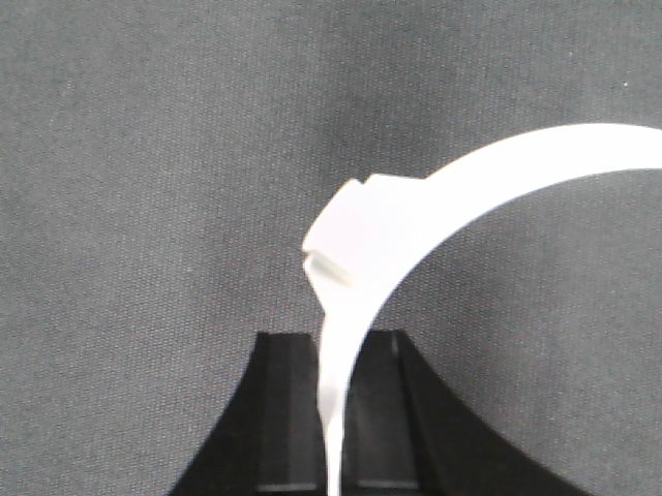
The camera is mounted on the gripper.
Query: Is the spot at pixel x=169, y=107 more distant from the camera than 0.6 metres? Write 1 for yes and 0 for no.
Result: 0
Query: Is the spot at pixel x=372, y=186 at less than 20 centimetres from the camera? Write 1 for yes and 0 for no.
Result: 1
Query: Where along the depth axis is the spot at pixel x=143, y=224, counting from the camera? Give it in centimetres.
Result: 26 centimetres.
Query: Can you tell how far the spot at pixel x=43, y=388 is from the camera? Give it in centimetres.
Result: I'd estimate 27 centimetres.
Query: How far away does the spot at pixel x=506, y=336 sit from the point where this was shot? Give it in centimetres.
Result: It's about 25 centimetres away.
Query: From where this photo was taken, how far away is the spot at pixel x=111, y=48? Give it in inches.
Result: 11 inches from the camera.
